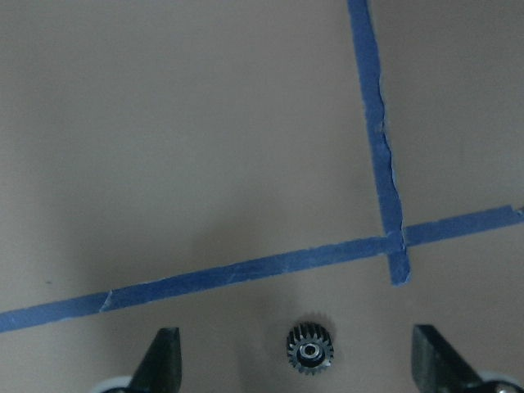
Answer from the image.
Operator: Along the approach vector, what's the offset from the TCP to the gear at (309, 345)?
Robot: 0.020 m
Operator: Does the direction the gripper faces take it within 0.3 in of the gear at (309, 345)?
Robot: no
